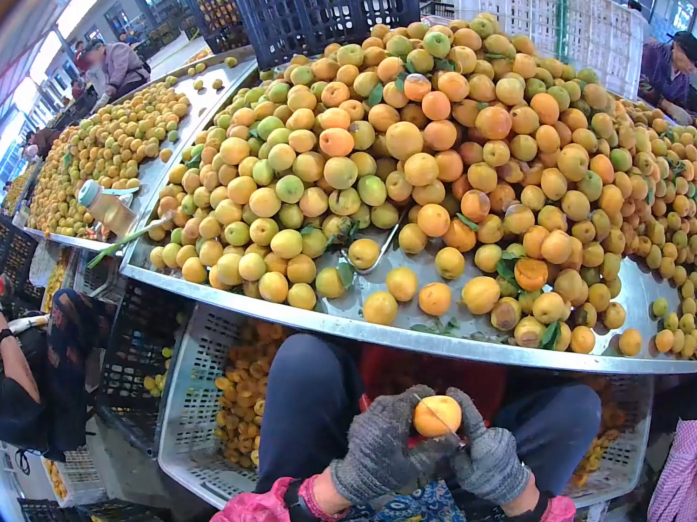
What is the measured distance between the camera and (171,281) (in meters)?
0.462

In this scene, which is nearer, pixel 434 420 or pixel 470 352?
pixel 434 420

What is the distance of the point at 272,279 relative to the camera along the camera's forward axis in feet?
1.369

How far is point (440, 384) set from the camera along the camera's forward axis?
0.705 m

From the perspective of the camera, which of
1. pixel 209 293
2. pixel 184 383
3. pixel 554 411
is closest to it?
pixel 554 411

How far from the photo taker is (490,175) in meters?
0.388

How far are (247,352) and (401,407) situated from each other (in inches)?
25.39

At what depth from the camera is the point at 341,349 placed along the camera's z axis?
15.83 inches

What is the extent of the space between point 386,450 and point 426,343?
16.0 centimetres

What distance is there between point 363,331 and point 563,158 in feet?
1.308

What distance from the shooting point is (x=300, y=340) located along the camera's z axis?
36.5 centimetres

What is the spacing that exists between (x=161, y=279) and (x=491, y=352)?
0.573 meters

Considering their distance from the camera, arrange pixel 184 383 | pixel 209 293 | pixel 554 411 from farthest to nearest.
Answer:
pixel 184 383 → pixel 209 293 → pixel 554 411

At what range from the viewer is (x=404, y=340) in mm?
351

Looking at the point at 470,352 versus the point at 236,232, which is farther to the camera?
the point at 236,232

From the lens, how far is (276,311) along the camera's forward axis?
1.337 ft

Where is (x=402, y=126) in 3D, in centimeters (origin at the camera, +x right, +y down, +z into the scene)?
(7.9, -20.5, 39.6)

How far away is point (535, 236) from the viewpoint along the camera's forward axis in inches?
13.85

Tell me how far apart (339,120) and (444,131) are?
162 mm

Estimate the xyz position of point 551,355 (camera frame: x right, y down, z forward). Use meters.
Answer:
(0.279, 0.129, 0.308)

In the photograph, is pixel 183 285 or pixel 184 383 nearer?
pixel 183 285

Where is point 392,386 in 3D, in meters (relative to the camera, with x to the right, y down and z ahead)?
(0.123, 0.359, 0.760)

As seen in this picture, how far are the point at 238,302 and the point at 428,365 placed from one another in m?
0.591
